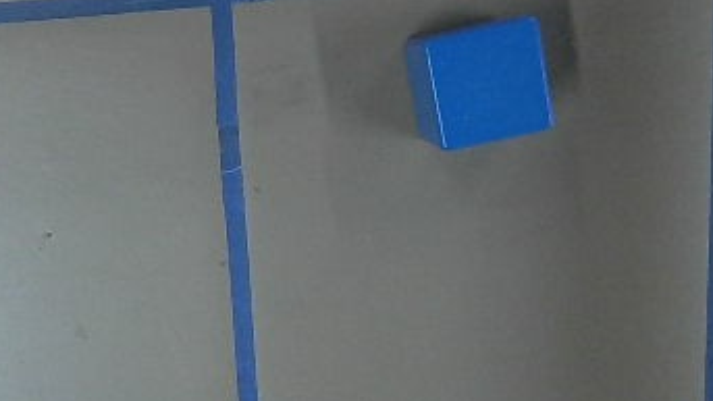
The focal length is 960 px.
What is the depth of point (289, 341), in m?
0.492
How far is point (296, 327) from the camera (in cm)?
49.0
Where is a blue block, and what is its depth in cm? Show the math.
Pixel: (479, 79)
Opposite edges: (469, 27), (490, 139)
Apparent size = sqrt((490 - 469)^2 + (139 - 27)^2) = 114 px
Real size ≈ 4.9 cm
Distance = focal length * real size / apparent size = 960 * 4.9 / 114 = 41.3 cm
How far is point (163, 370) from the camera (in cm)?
49.5
